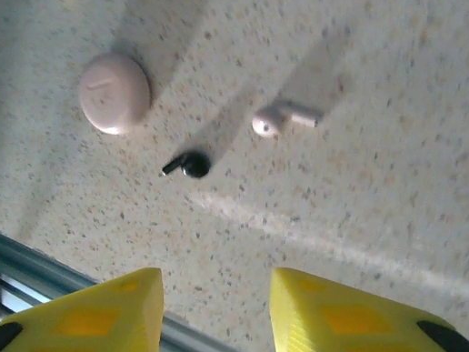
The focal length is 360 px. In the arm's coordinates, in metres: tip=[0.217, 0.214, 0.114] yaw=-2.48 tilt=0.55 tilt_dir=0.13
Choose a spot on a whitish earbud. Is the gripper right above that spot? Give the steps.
Whitish earbud: at (282, 120)
Spot straight below the gripper: (309, 184)
Error right in the picture ≈ -0.013 m
Error up in the picture ≈ 0.033 m
Picture right, in the arm's axes = (cos(yaw), sin(yaw)) = (cos(-2.48), sin(-2.48)) = (-0.789, -0.614)
Picture up, in the arm's axes = (-sin(yaw), cos(yaw)) = (0.614, -0.789)
Move = error right × picture right + error up × picture up = -0.013 × (-0.789, -0.614) + 0.033 × (0.614, -0.789) = (0.031, -0.018) m
Target = tip + move = (0.217, 0.214) + (0.031, -0.018) = (0.248, 0.196) m
Distance to move = √(0.031² + (-0.018)²) = 0.036 m
Lined up (within 0.02 m)? 0.036 ≥ 0.02, so no
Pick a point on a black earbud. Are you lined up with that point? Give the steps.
Black earbud: at (189, 165)
Spot straight below the gripper: (309, 184)
Error right in the picture ≈ -0.069 m
Error up in the picture ≈ 0.004 m
Picture right, in the arm's axes = (cos(yaw), sin(yaw)) = (cos(-2.48), sin(-2.48)) = (-0.789, -0.614)
Picture up, in the arm's axes = (-sin(yaw), cos(yaw)) = (0.614, -0.789)
Move = error right × picture right + error up × picture up = -0.069 × (-0.789, -0.614) + 0.004 × (0.614, -0.789) = (0.057, 0.039) m
Target = tip + move = (0.217, 0.214) + (0.057, 0.039) = (0.274, 0.253) m
Distance to move = √(0.057² + 0.039²) = 0.069 m
Lined up (within 0.02 m)? 0.069 ≥ 0.02, so no
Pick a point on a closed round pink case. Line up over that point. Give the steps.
Closed round pink case: at (114, 93)
Spot straight below the gripper: (309, 184)
Error right in the picture ≈ -0.109 m
Error up in the picture ≈ 0.047 m
Picture right, in the arm's axes = (cos(yaw), sin(yaw)) = (cos(-2.48), sin(-2.48)) = (-0.789, -0.614)
Picture up, in the arm's axes = (-sin(yaw), cos(yaw)) = (0.614, -0.789)
Move = error right × picture right + error up × picture up = -0.109 × (-0.789, -0.614) + 0.047 × (0.614, -0.789) = (0.115, 0.030) m
Target = tip + move = (0.217, 0.214) + (0.115, 0.030) = (0.332, 0.244) m
Distance to move = √(0.115² + 0.030²) = 0.119 m
Lined up before the move (within 0.02 m)? 0.119 ≥ 0.02, so no
